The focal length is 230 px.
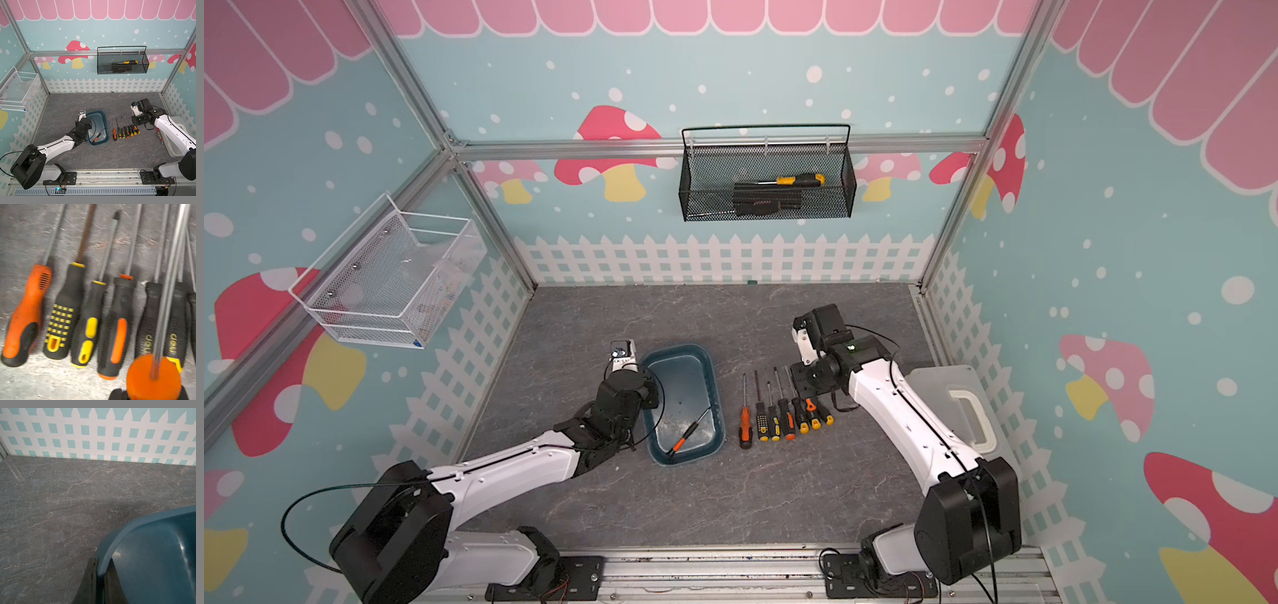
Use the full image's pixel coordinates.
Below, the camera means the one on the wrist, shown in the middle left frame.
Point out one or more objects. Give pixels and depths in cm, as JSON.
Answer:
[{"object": "long flat-blade screwdriver", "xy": [154, 385], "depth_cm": 8.5}]

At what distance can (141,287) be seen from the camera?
0.804ft

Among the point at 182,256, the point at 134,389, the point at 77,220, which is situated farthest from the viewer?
the point at 77,220

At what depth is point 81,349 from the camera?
0.241 meters

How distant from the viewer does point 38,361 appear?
0.281 metres

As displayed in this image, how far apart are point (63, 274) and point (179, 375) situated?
198 millimetres

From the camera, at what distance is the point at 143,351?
0.225 meters

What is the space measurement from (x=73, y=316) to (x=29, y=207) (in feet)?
0.411

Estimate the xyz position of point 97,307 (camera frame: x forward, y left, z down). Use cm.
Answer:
(24.2, -0.2, 0.5)

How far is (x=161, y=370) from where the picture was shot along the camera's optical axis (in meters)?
0.088

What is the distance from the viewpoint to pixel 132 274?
9.69 inches

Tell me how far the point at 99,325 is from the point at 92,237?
0.089 meters

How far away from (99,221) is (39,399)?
19.6cm

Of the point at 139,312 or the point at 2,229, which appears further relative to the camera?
the point at 2,229

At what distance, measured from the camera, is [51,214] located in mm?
261

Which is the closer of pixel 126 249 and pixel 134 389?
pixel 134 389

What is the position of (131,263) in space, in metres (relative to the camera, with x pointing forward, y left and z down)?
(0.237, -0.036, -0.038)

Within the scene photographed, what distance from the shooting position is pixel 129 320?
234mm
